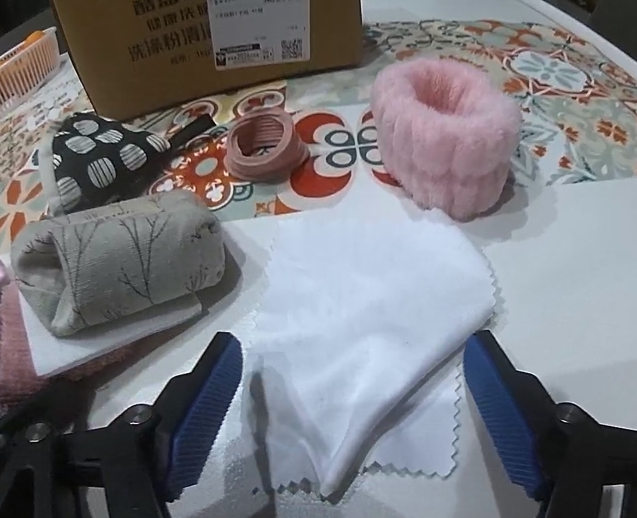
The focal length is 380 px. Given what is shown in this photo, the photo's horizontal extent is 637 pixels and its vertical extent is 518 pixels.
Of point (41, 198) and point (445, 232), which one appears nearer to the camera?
point (445, 232)

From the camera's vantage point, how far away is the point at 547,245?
0.15 m

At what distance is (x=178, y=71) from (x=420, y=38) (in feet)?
0.73

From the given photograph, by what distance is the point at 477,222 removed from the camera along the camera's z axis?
0.17m

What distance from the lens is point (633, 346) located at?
0.371ft

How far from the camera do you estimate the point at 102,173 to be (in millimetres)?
184

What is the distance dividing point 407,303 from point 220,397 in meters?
0.08

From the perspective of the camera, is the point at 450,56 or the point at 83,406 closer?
the point at 83,406

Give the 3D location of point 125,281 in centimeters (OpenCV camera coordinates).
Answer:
(-7.0, 0.9, 12.6)

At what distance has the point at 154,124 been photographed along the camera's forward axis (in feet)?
0.88

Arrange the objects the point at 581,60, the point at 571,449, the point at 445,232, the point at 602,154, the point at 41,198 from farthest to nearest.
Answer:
the point at 581,60, the point at 41,198, the point at 602,154, the point at 445,232, the point at 571,449

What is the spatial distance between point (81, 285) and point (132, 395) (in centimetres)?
4.9

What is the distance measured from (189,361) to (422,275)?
0.10 meters

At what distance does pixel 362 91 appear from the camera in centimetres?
25.4

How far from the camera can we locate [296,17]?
0.24 m

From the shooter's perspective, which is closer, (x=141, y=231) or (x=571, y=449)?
(x=571, y=449)

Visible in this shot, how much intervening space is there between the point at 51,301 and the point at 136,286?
0.04 meters

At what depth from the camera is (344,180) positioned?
19.4 cm

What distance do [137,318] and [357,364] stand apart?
0.280 ft

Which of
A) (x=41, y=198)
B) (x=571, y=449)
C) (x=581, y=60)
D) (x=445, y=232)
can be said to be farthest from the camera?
(x=581, y=60)

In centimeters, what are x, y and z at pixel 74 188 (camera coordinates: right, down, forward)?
(-13.0, -3.5, 17.1)

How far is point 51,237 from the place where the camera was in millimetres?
117

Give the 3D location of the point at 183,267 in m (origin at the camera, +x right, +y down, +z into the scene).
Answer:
(-0.051, 0.004, 0.137)
